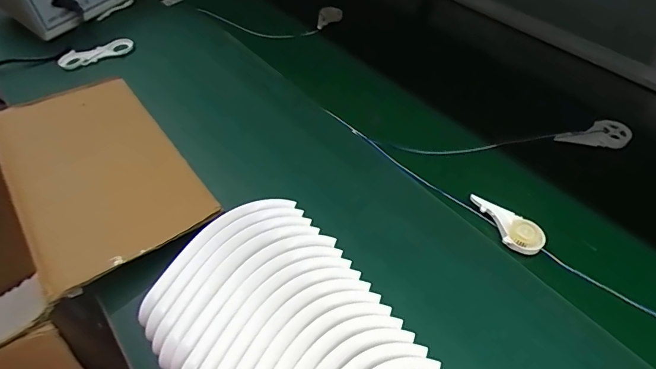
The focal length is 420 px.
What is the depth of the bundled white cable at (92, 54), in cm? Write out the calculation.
Endpoints: (57, 64), (134, 42)
Actual span: about 15.4 cm
Span in pixels = sqrt((134 - 57)^2 + (64 - 42)^2) = 80 px
Depth = focal length * actual span / span in pixels = 420 * 15.4 / 80 = 80.8 cm
